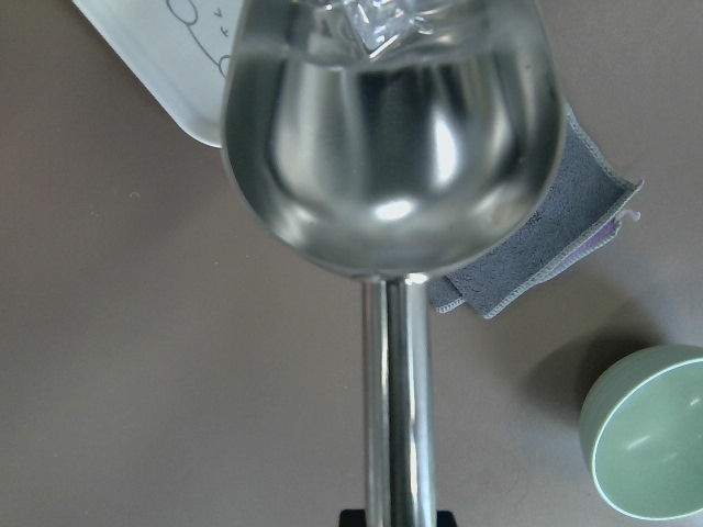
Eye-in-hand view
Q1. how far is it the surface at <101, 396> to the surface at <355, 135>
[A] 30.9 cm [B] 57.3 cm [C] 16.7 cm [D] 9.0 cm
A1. A

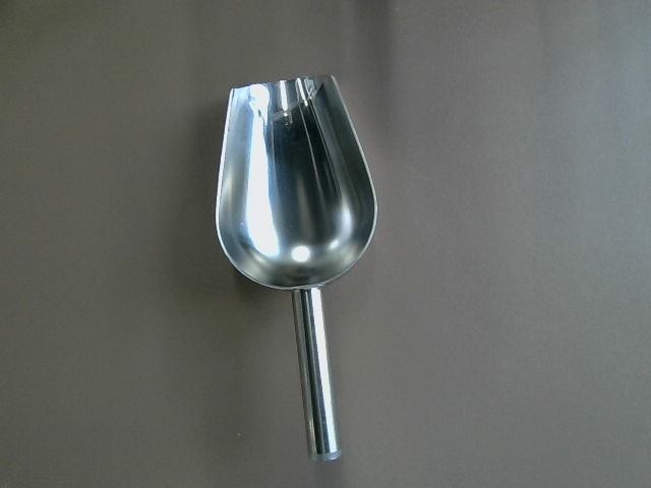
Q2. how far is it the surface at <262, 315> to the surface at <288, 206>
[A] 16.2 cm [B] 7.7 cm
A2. B

